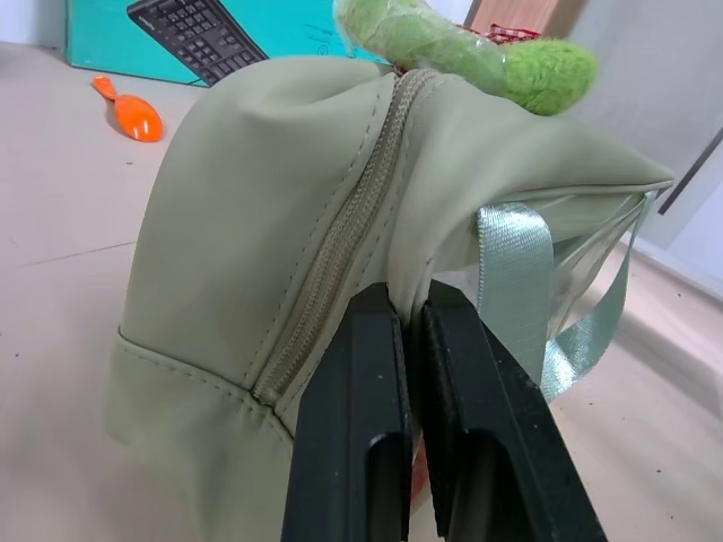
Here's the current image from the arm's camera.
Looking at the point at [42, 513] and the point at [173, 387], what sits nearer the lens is the point at [173, 387].
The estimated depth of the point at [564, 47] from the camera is 5 inches.
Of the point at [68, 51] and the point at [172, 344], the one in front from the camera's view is the point at [172, 344].
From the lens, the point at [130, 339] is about 5 inches away.
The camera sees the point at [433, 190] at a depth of 4 inches.
